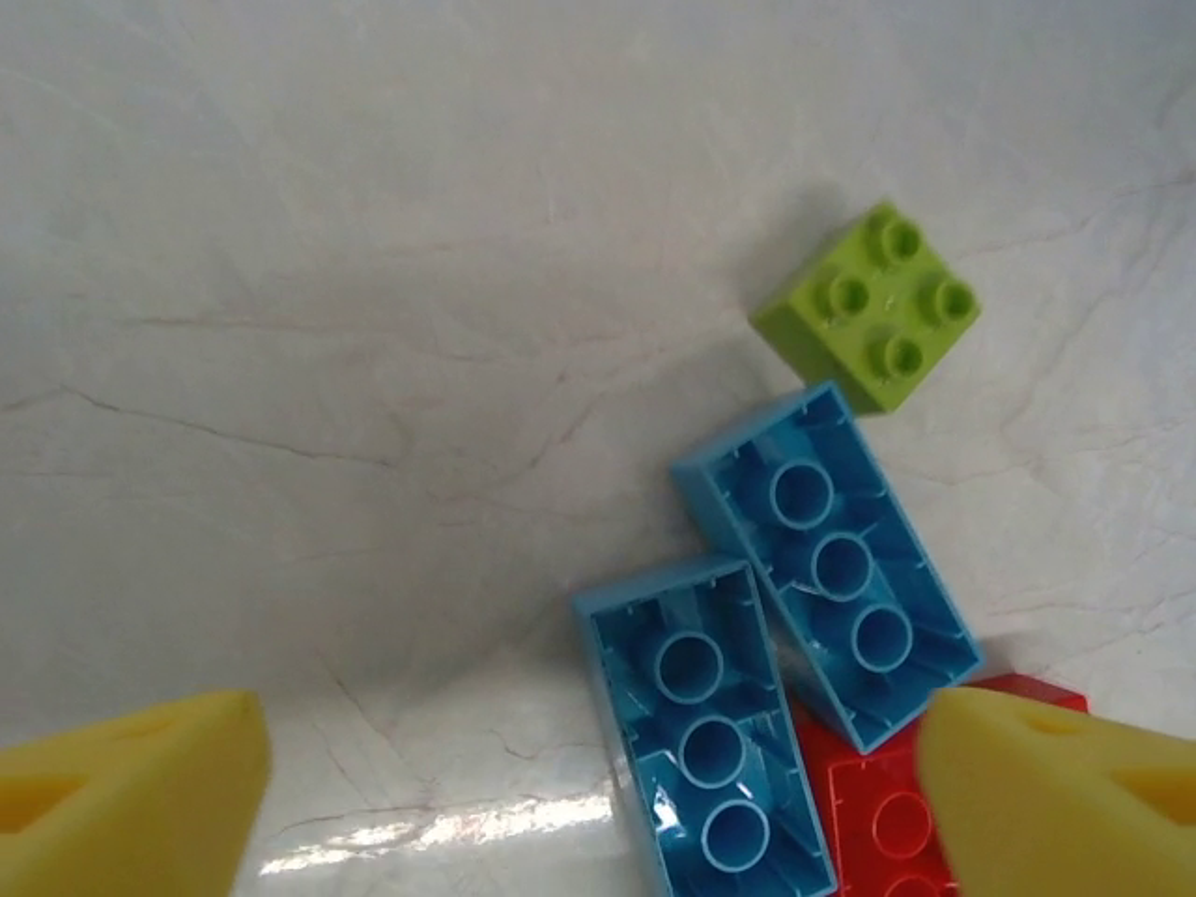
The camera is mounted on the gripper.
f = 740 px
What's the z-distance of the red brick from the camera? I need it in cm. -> 13.7 centimetres.
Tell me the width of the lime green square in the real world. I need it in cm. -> 3.6 centimetres.
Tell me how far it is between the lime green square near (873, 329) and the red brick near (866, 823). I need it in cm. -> 9.5 centimetres.
